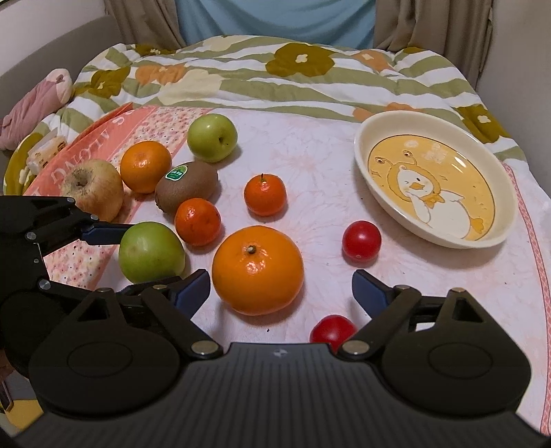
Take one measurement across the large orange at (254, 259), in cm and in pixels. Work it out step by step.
Physical span ≈ 6.0 cm
Endpoints: (247, 227), (268, 314)
Span in the image = sqrt((268 - 247)^2 + (314 - 227)^2) = 89 px
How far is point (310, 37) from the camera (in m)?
1.231
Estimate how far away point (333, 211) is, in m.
0.234
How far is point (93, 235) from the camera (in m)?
0.157
